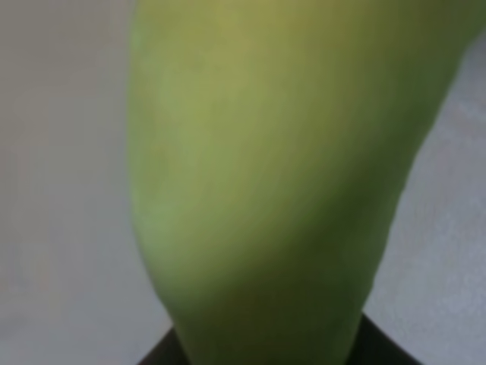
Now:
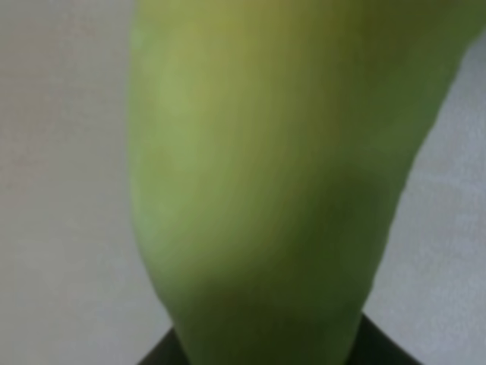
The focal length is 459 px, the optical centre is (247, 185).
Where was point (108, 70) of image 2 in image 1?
out of view
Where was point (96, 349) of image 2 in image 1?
[112, 255]
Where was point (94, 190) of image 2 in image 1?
[134, 82]
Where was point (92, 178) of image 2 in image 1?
[133, 68]
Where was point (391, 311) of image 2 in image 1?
[426, 262]
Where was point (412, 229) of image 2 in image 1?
[468, 179]
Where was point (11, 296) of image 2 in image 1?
[28, 185]
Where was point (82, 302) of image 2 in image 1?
[104, 203]
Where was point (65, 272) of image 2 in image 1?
[91, 168]
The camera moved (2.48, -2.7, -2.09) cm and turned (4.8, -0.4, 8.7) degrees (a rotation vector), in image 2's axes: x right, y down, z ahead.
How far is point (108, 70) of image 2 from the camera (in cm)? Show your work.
In image 1: out of view, so can't triangulate
Estimated depth ≈ 25.5 cm
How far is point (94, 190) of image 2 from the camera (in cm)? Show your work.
In image 1: (134, 82)
Lens distortion: small
With the camera's turn undone = (134, 82) rotated by (-4.8, 0.4, -8.7) degrees = (128, 139)
Parallax in y = 139 − 190 = -51 px
Pixels from centre = 139 − 185 = -46 px
Depth = (focal length × move down − pixels from centre × move ahead) / parallax = (459 × (-2.7) − (-46) × (-2.09)) / (-51) = (-1239.3 − 96.14) / (-51) = -1335.44 / (-51) = 26.2 cm
